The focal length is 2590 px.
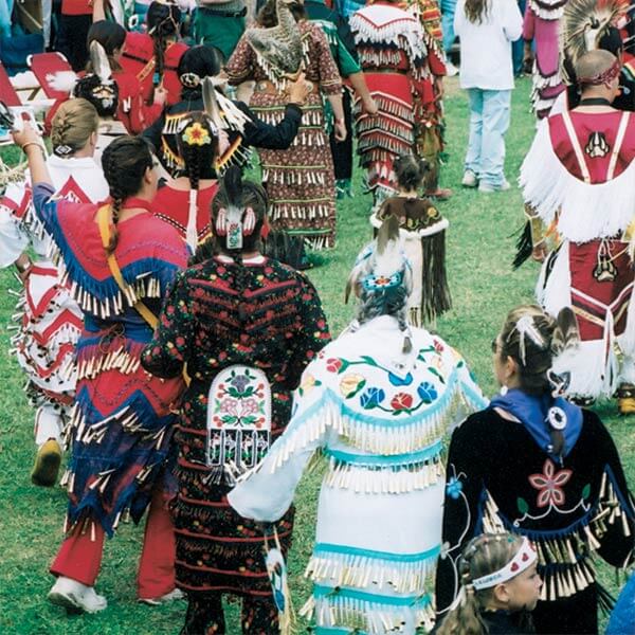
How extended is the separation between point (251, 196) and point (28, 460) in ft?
13.6

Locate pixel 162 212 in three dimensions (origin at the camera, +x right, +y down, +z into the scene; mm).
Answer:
(-573, -389, 9589)

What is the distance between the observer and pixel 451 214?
18.8 m

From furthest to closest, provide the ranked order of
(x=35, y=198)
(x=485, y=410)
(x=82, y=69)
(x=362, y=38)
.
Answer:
(x=82, y=69), (x=362, y=38), (x=35, y=198), (x=485, y=410)

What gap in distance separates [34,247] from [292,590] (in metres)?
2.12

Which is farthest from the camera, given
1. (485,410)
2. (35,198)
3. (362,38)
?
(362,38)

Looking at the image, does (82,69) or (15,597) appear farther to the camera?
(82,69)

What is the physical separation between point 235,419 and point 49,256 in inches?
64.6

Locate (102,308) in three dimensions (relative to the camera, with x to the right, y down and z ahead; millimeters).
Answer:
(-716, -30, 8618)

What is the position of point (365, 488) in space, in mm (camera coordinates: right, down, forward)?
(130, 460, 6985)

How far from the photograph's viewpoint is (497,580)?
20.0 ft

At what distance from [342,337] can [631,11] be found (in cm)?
832

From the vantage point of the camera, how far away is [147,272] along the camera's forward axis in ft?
27.7

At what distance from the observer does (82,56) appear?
22013 millimetres

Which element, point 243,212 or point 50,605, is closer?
point 243,212

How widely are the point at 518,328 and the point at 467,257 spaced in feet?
33.6

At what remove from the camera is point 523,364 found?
6.61 metres

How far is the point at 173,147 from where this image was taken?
10.7 m

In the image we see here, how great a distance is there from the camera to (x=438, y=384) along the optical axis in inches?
279

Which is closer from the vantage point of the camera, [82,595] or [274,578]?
[274,578]

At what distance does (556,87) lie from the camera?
18.5m

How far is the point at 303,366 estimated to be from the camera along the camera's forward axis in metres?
7.85

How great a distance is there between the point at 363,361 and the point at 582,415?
623 millimetres
